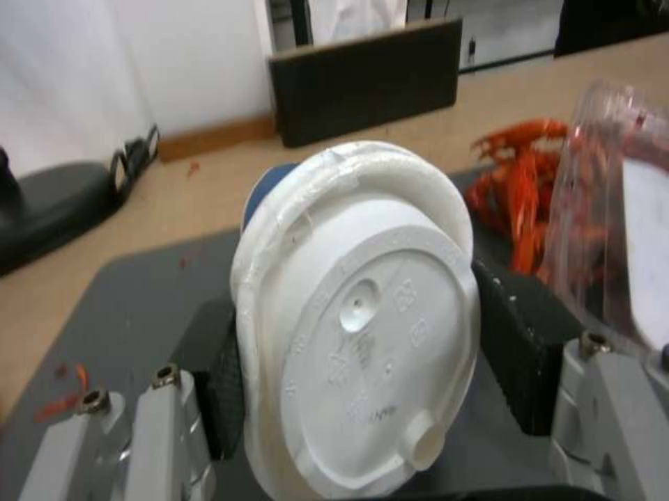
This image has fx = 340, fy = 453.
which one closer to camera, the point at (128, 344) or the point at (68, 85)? The nearer one is the point at (128, 344).
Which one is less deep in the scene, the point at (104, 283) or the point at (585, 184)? The point at (585, 184) is closest.
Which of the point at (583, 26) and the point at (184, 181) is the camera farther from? The point at (583, 26) sits farther back.
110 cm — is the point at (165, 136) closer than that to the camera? Yes.
